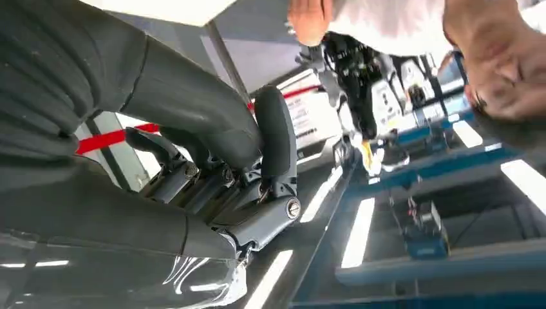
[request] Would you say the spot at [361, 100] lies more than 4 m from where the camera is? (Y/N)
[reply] N
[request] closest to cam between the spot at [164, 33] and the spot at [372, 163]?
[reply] the spot at [164, 33]
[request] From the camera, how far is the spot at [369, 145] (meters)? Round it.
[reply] about 2.1 m
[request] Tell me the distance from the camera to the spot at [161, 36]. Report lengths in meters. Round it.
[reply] about 1.4 m
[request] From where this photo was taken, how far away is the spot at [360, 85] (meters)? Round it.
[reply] about 1.9 m
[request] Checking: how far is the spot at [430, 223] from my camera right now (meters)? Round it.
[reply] about 2.1 m
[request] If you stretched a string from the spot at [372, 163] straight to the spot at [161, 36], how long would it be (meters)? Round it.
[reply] about 1.7 m
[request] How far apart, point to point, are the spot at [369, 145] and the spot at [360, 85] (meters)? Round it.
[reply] about 0.4 m
